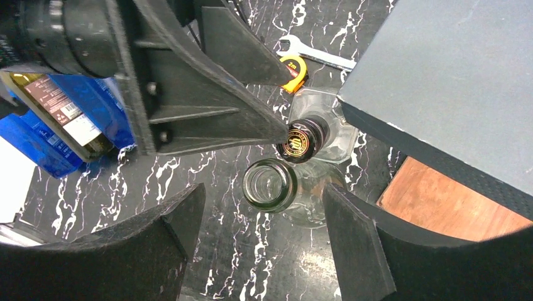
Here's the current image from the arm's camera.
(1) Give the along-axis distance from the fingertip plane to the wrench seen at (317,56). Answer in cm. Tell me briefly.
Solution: The wrench seen at (317,56): 34.2 cm.
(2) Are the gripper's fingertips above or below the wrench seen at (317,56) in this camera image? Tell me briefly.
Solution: The gripper's fingertips appear below the wrench seen at (317,56) in the camera image.
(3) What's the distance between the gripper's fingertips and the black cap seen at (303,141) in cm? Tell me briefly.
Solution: About 4.7 cm.
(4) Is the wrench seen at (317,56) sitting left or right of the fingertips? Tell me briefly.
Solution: Right, judging by the image.
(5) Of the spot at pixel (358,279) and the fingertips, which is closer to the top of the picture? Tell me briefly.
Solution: The fingertips are closer to the top edge than the spot at pixel (358,279).
